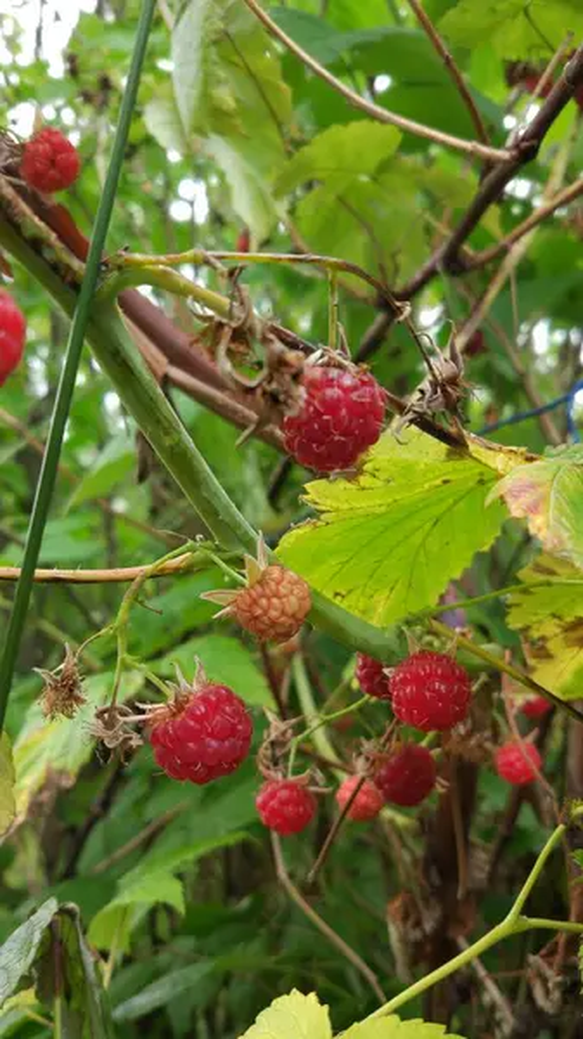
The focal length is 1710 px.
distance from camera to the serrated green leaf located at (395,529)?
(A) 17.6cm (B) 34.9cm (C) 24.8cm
B

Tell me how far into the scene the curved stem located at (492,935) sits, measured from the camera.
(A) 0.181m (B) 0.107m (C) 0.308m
C

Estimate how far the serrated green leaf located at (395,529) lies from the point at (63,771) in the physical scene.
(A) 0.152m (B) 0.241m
A

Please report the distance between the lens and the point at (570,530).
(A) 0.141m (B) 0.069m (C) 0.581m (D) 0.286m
D

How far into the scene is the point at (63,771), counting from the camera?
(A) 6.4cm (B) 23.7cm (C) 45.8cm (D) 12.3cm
C

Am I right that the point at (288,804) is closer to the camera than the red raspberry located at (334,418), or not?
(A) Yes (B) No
B

